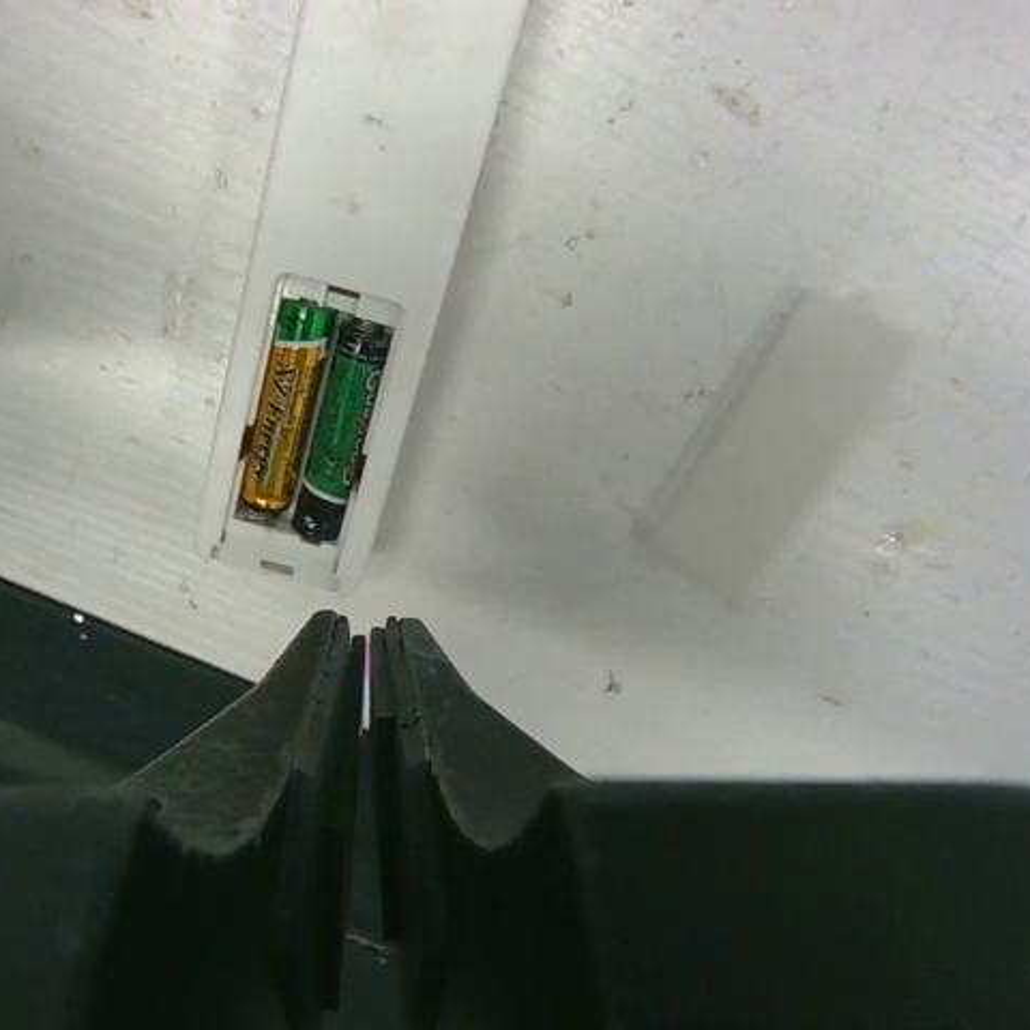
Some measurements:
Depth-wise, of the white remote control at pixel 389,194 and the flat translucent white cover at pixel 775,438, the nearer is the white remote control.
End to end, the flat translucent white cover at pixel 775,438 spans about 7 centimetres.
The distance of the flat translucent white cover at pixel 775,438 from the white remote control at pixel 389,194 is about 9 centimetres.
